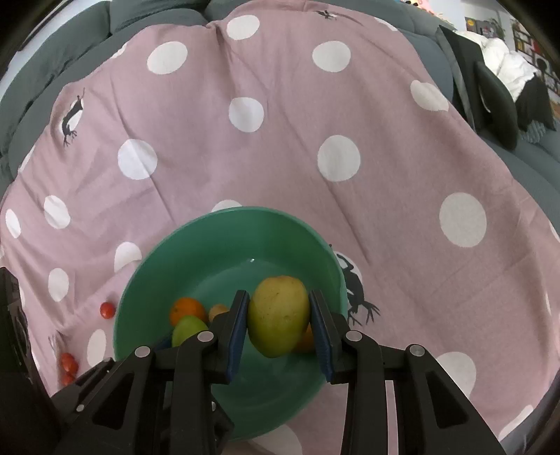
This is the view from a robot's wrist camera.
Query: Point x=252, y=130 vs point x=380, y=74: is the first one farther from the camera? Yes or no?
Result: Yes
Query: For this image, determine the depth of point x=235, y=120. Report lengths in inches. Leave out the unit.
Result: 12.3
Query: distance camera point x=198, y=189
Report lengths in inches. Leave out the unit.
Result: 13.2
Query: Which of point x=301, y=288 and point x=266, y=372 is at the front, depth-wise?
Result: point x=301, y=288
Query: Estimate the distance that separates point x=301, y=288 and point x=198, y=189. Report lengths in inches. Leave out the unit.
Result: 11.4
